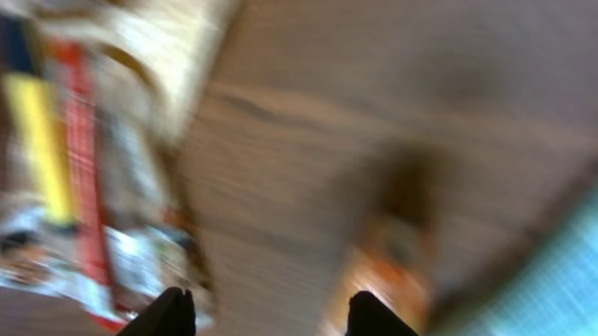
(1) need distance the spot at pixel column 97, row 293 to the spot at pixel column 222, row 27
(Unit: centimetres)
Solution: about 15.7 cm
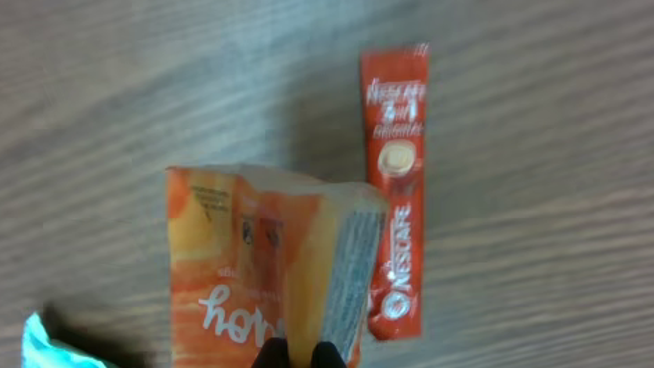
(2) need distance the spot at pixel column 346, row 102 to the spot at pixel column 154, row 3
(Unit: centimetres)
Solution: about 10.6 cm
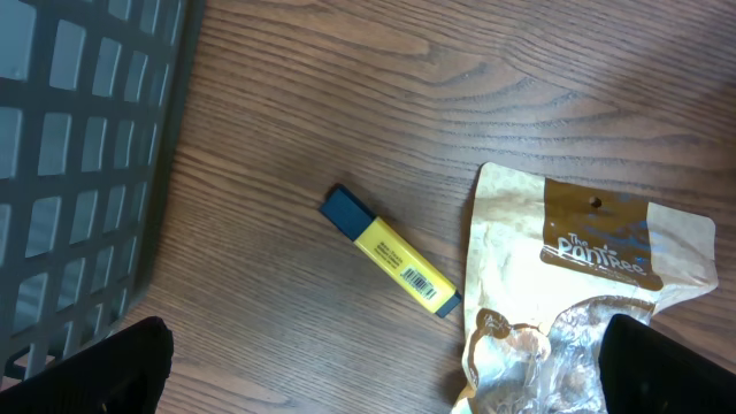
(3) need distance the spot at pixel column 355, row 342 to the spot at pixel column 498, row 237
(Unit: centimetres)
Solution: about 13.2 cm
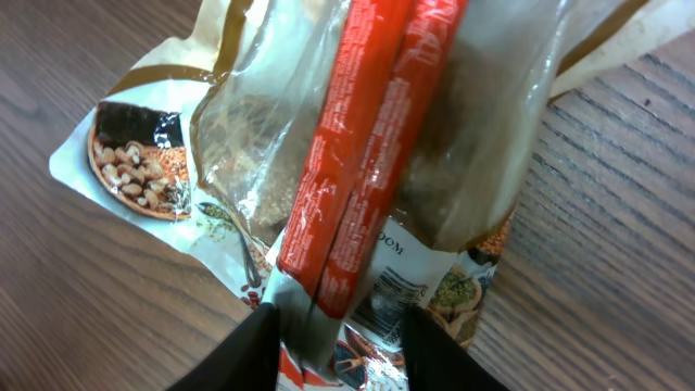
(4) need distance the spot at pixel column 245, row 196 to the spot at pixel column 415, row 126
(Unit: centimetres)
Solution: about 5.4 cm
